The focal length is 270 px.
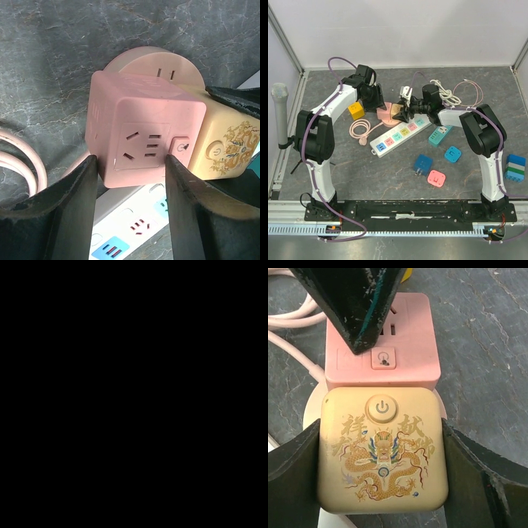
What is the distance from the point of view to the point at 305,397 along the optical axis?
0.215 m

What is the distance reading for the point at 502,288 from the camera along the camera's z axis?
295 mm

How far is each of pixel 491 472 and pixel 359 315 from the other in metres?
0.082

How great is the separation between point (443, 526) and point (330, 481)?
0.116 meters

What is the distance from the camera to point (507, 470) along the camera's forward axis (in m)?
0.079

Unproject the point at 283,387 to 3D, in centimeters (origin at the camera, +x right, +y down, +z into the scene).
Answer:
(-9.5, -0.8, 21.6)

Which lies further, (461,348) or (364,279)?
(461,348)

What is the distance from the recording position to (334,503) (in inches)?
4.19

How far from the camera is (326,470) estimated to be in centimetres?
11.0

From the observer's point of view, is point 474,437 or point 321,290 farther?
point 474,437

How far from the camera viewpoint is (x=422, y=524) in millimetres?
189

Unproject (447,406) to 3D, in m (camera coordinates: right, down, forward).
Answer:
(0.042, 0.007, 0.229)

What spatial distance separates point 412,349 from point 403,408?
0.112 ft

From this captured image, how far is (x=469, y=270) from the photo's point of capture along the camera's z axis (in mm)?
300

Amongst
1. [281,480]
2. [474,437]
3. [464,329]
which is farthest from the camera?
[464,329]

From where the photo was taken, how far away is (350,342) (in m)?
0.127

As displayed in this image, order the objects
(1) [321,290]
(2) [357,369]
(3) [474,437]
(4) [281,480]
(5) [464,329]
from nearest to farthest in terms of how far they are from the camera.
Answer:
(4) [281,480]
(1) [321,290]
(2) [357,369]
(3) [474,437]
(5) [464,329]

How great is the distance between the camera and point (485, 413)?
23.1 cm

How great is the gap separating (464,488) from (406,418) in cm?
4.0

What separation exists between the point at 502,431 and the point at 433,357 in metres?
0.120

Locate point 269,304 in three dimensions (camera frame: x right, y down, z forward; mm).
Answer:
(-122, -89, 247)

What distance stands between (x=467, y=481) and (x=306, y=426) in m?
0.133

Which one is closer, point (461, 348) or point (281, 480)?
point (281, 480)
